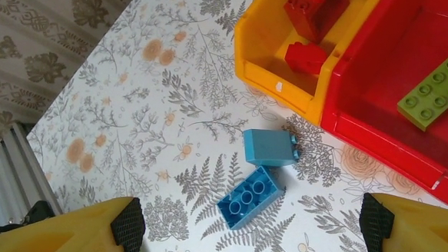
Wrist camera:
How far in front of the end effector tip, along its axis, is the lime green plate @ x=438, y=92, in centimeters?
Around 16.8 centimeters.
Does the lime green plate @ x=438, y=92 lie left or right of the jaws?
Right.
